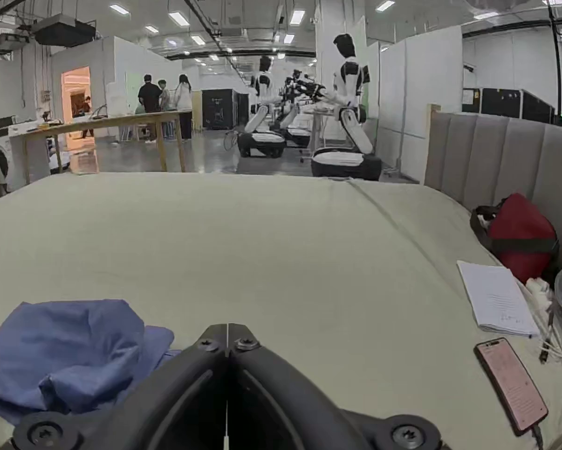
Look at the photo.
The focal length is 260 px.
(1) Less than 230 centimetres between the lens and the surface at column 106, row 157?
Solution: No.
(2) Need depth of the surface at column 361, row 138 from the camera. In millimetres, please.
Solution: 2495 millimetres.
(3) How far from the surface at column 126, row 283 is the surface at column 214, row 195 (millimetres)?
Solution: 508 millimetres.
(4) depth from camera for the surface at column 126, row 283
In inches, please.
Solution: 15.3 inches.
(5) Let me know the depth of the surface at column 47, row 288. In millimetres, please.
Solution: 329 millimetres.
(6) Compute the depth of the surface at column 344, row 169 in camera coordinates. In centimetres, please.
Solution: 245.6 centimetres.
